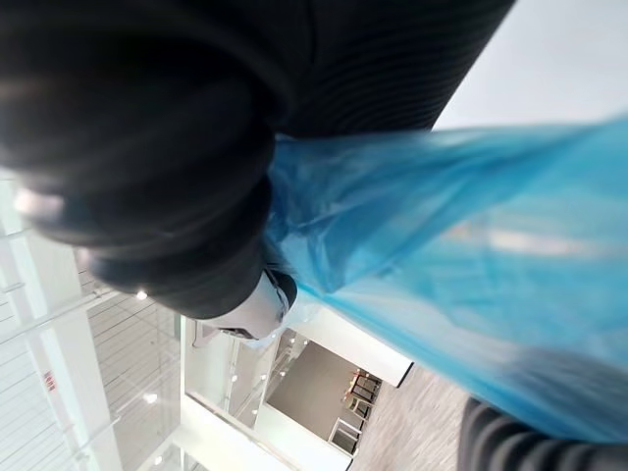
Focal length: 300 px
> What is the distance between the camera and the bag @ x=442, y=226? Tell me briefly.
98 millimetres, roughly.
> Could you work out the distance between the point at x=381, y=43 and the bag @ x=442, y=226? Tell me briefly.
Looks like 63 millimetres.
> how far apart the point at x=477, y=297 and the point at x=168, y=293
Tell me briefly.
Somewhere around 104 millimetres.
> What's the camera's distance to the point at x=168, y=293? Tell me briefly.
Its depth is about 80 millimetres.
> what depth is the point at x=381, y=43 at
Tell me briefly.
Estimated at 52 millimetres.
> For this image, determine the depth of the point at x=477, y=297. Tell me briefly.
That's 108 millimetres.
